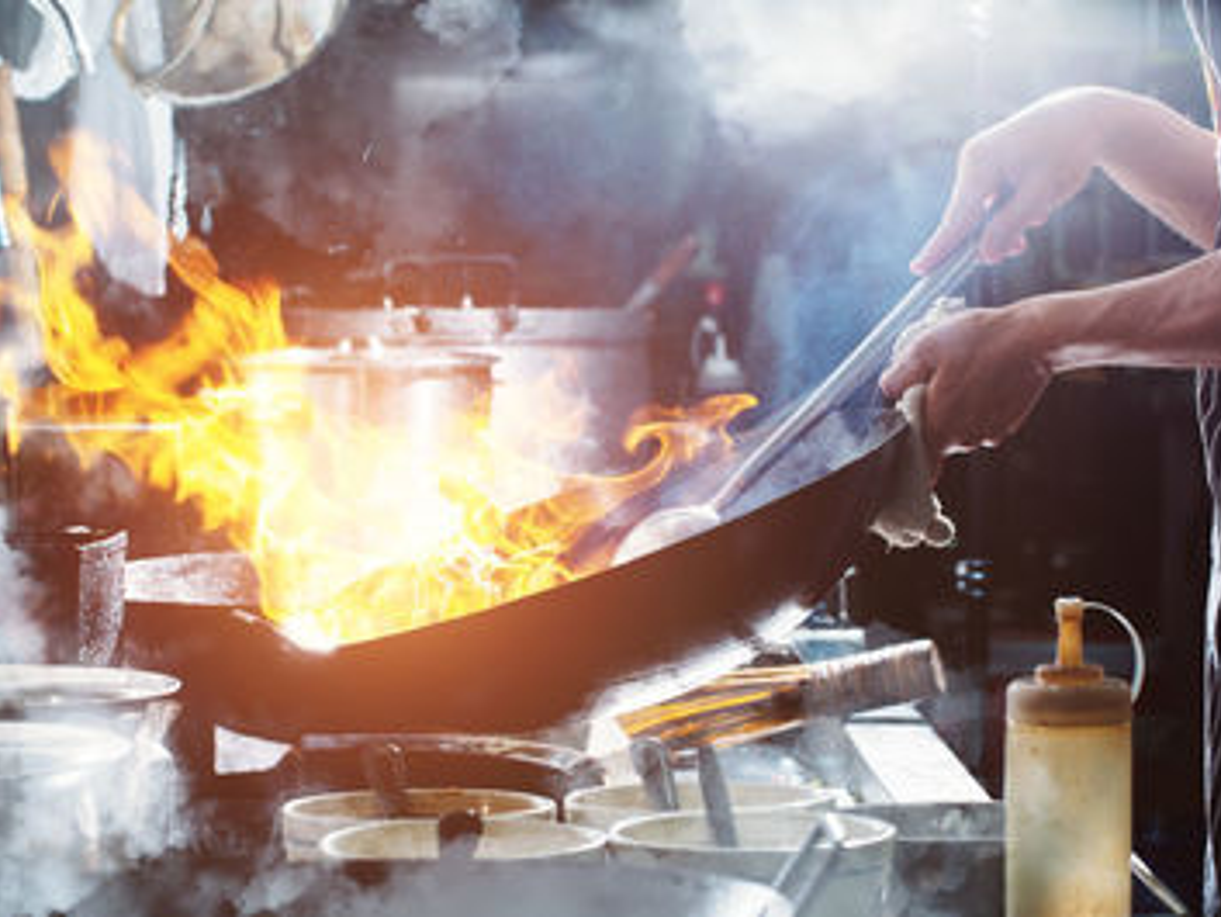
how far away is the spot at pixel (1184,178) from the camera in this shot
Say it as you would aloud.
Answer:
One hundred eighty-six centimetres
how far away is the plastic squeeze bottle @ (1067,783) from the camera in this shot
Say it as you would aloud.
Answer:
One hundred thirty-six centimetres
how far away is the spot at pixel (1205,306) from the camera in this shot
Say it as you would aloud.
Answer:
One hundred fifty-two centimetres
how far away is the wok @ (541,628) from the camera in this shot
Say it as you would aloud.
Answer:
One hundred twenty-seven centimetres
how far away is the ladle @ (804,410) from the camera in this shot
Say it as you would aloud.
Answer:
One hundred fifty-two centimetres
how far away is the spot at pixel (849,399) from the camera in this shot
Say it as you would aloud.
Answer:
One hundred fifty-four centimetres
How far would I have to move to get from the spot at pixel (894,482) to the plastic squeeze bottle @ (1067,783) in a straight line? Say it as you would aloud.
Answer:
Nineteen centimetres
